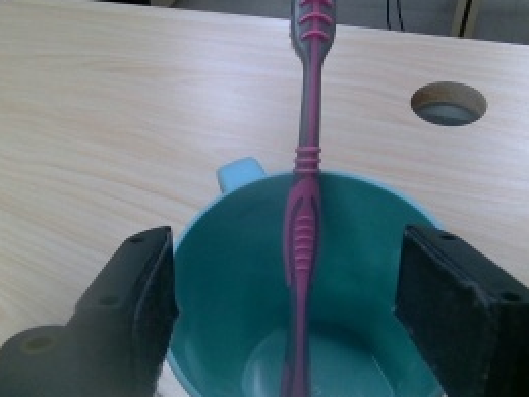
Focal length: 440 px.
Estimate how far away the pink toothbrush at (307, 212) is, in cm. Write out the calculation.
Physical size ≈ 1.2 cm
Edge pixels: (286, 211), (320, 213)
Size in pixels = √((320 − 286)² + (213 − 211)²) = 34 px
Depth = focal length × physical size ÷ size in pixels = 440 × 1.2 ÷ 34 = 15.5 cm
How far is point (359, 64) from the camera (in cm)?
35.3
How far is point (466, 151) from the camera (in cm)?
27.9
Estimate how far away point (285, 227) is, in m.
0.152
